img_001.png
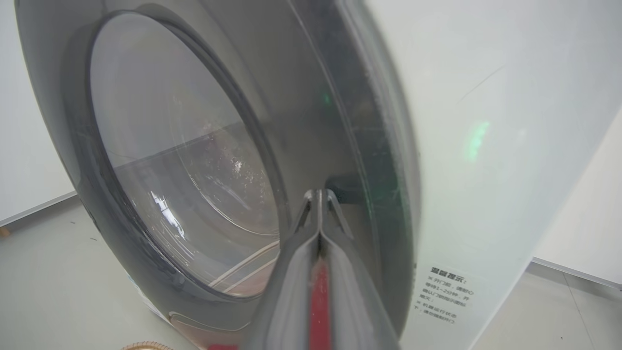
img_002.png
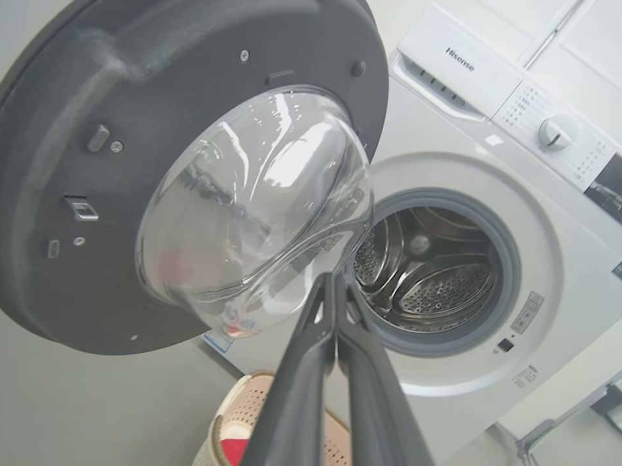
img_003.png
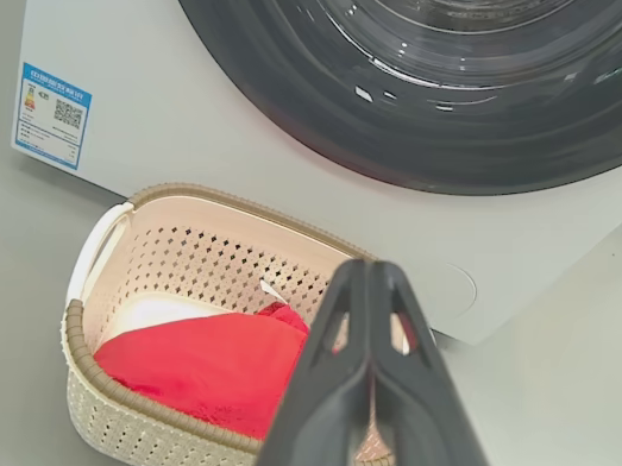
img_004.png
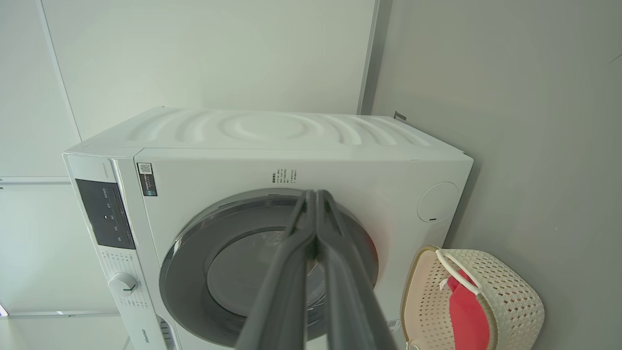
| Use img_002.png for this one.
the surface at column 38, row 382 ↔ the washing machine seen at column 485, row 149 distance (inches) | 31 |
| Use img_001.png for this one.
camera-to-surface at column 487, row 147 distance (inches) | 4 |
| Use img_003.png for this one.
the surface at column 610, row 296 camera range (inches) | 37 |
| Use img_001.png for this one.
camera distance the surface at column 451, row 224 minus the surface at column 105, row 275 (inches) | -19 |
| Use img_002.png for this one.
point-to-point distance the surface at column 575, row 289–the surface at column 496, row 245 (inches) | 7 |
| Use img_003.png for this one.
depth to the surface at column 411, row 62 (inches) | 18 |
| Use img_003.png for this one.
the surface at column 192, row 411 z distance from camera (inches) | 17 |
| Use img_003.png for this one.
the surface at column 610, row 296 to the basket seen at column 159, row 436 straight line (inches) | 33 |
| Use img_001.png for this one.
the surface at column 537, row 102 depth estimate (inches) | 3 |
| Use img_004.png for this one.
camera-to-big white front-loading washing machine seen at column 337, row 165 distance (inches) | 15 |
